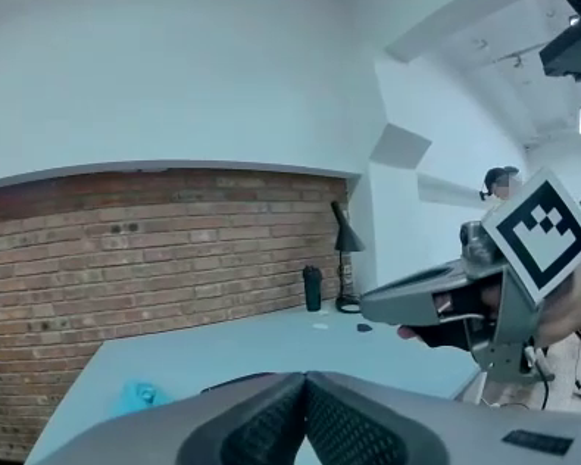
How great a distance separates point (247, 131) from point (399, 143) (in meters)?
0.746

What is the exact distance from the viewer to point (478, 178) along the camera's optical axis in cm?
192.8

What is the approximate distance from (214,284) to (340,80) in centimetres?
122.6

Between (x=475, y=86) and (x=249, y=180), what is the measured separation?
351.3 centimetres

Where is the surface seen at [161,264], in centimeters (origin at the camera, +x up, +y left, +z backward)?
(-11.6, 51.4, -81.2)

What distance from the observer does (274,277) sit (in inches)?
39.76

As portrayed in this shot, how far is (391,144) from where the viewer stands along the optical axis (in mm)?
1041

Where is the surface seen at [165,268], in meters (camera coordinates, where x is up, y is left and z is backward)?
(-0.134, 0.499, -0.817)

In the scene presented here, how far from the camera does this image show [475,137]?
200.8 centimetres

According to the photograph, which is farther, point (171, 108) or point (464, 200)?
point (464, 200)

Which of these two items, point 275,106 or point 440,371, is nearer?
point 440,371

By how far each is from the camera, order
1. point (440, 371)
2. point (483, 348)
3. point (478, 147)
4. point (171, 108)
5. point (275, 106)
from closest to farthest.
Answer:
point (483, 348), point (440, 371), point (171, 108), point (275, 106), point (478, 147)

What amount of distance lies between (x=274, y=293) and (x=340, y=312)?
316 millimetres

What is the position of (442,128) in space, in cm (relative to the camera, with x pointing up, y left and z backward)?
(94.0, -129.5, -164.3)

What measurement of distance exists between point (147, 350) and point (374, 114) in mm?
1364

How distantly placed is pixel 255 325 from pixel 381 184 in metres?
0.914

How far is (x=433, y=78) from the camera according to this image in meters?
1.702

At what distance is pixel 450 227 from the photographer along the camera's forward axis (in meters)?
1.701

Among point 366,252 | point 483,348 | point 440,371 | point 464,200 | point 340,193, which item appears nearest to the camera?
point 483,348

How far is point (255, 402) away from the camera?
0.218 ft

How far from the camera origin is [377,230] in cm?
105.8

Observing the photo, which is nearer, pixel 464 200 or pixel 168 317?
pixel 168 317

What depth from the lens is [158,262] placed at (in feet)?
2.645
